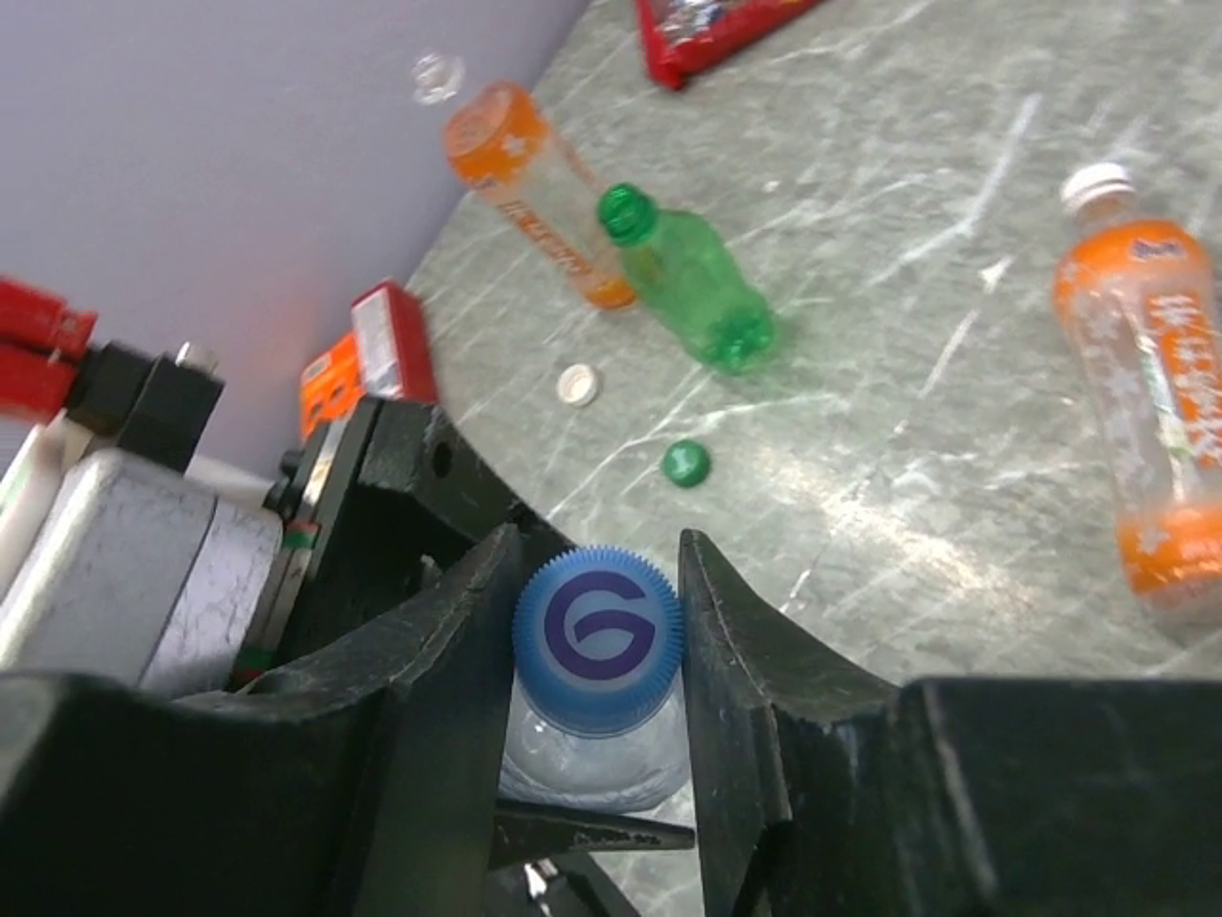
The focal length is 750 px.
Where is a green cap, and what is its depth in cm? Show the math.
Position in the image: (625, 209)
Opposite edges: (611, 187), (643, 237)
Size in pixels = √((643 − 611)² + (237 − 187)²) = 59 px
Real size ≈ 3.0 cm
Distance from the camera = focal length × real size ÷ size in pixels = 750 × 3.0 ÷ 59 = 38.1 cm
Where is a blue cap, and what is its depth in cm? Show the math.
Position in the image: (596, 619)
Opposite edges: (598, 547), (598, 736)
Size in pixels = 736 − 547 = 189 px
Real size ≈ 3.3 cm
Distance from the camera = focal length × real size ÷ size in pixels = 750 × 3.3 ÷ 189 = 13.1 cm
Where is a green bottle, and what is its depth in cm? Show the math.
Position in the image: (680, 268)
Opposite edges: (643, 305), (724, 246)
Size in pixels = √((724 − 643)² + (305 − 246)²) = 100 px
Real size ≈ 5.6 cm
Distance from the camera = focal length × real size ÷ size in pixels = 750 × 5.6 ÷ 100 = 42.0 cm
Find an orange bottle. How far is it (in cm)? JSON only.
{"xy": [1135, 285], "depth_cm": 33.3}
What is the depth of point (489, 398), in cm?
62.3
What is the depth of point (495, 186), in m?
0.45
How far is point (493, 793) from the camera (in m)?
0.12
